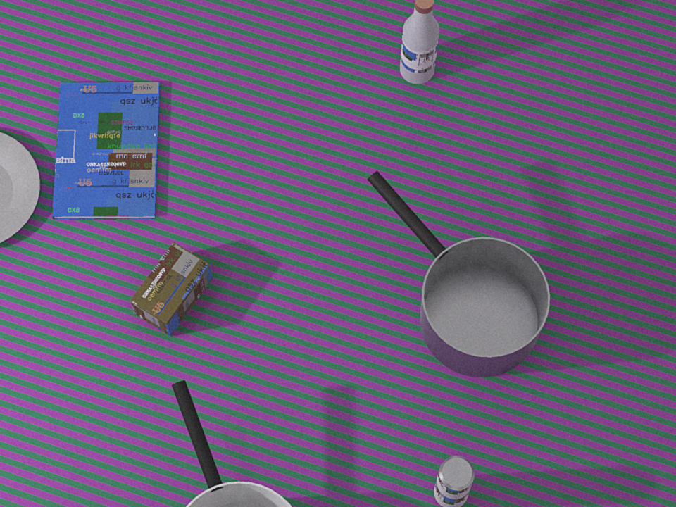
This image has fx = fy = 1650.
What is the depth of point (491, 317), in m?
2.69
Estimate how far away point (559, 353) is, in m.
2.67
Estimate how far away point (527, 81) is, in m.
2.85
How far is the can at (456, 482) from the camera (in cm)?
242.6
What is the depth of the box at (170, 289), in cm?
264.8
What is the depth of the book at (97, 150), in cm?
277.7
